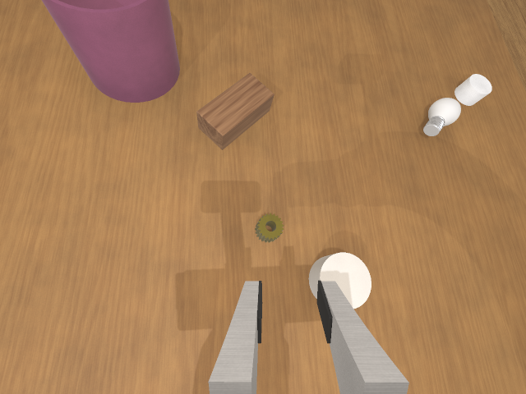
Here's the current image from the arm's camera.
The fingertips would come level with the bulb after a forward move of 20.5 cm.
Relative to the jaws and in their own frame, the block is 4.3 cm to the left, 8.6 cm up and 15.2 cm forward.
The gap between the jaw tips and the cylinder at (344, 276) is about 10.5 cm.
To center on the cylinder at (472, 89), the arm must translate right.
